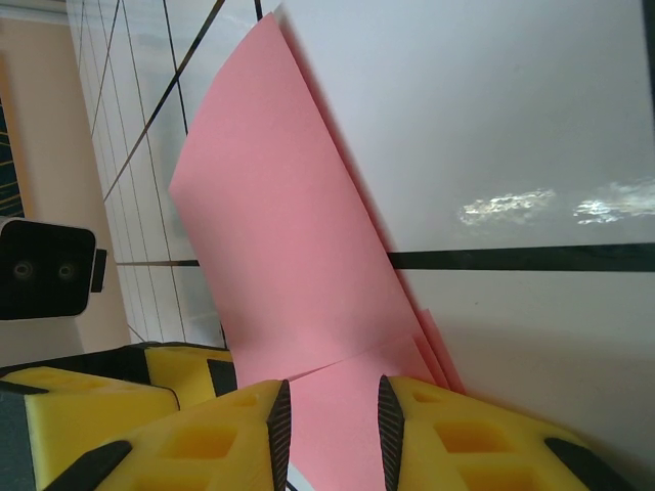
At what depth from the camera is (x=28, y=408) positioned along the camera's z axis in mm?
110

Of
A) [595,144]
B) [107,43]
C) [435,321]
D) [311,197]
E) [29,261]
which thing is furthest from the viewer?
[107,43]

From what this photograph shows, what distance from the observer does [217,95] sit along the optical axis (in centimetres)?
15.2

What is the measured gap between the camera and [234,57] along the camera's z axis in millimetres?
137

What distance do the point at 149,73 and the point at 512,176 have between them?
0.260m

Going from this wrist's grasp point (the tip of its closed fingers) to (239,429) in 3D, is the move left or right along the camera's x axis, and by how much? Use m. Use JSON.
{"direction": "left", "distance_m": 0.017}

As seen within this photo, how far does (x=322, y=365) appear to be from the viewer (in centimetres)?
12.7

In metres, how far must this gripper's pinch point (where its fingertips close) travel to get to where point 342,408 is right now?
0.032

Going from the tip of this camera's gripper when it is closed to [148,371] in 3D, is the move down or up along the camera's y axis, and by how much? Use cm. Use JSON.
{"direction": "down", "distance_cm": 2.2}

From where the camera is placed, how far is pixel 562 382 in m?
0.066

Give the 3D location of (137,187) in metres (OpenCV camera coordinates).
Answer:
(-0.172, -0.057, 0.365)

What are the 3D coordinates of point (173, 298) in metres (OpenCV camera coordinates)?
(-0.120, 0.038, 0.316)

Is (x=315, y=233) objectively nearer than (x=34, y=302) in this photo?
Yes

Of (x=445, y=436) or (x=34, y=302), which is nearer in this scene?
(x=445, y=436)

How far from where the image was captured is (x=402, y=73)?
0.084 m

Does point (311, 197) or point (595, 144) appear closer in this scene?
point (595, 144)

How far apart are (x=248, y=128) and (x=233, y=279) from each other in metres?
0.072

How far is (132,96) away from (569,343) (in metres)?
0.346

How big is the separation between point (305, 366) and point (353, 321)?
37 millimetres

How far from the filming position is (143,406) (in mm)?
123

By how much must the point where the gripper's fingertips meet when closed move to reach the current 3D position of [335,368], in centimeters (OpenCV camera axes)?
(0.0, 0.1, 2.9)

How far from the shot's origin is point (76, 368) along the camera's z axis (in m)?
0.177

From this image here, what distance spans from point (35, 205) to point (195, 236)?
1.855 ft

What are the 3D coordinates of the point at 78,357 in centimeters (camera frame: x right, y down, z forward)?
(-11.1, 4.8, 17.9)

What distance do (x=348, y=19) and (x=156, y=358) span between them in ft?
0.523

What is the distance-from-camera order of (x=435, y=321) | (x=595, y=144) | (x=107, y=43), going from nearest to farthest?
(x=595, y=144), (x=435, y=321), (x=107, y=43)

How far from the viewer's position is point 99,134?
21.27 inches
